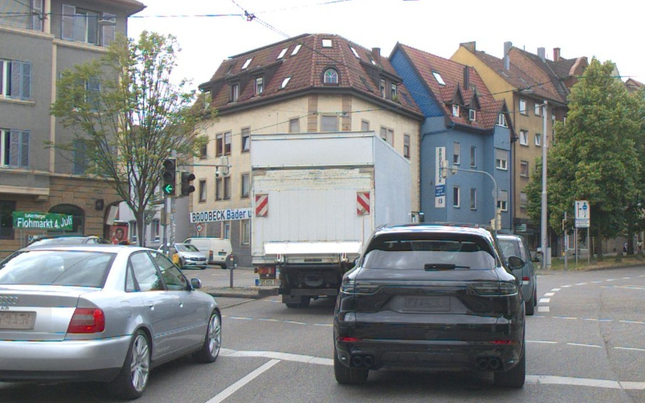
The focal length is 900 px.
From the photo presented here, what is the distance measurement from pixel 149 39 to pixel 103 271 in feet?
127

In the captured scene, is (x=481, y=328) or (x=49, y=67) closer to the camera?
(x=481, y=328)

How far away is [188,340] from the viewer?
32.3ft

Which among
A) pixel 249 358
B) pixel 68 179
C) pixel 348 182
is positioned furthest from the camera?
pixel 68 179

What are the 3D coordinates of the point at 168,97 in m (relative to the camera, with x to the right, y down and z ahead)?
(-6.85, -4.44, 41.01)

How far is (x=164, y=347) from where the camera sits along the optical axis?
9037 mm

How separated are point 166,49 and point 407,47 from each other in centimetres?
3336

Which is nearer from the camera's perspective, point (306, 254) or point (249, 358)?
point (249, 358)

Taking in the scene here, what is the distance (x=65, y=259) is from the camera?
8909mm

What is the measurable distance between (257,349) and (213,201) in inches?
2284

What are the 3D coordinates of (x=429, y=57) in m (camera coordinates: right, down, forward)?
(8.96, -11.51, 74.78)

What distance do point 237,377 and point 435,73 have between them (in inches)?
2577

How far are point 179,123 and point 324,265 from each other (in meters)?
30.5

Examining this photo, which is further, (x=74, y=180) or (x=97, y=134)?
(x=74, y=180)

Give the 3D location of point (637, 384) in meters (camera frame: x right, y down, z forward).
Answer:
(3.28, 1.82, 9.09)

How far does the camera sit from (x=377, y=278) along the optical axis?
8357 mm

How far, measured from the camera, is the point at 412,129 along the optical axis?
228 ft

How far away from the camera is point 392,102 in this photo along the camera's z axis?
66.2 metres

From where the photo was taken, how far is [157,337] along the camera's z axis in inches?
347

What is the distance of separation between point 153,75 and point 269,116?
69.0 ft

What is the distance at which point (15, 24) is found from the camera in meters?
46.2

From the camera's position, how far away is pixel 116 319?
25.6 feet

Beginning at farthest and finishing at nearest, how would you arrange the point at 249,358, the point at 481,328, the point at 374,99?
the point at 374,99, the point at 249,358, the point at 481,328
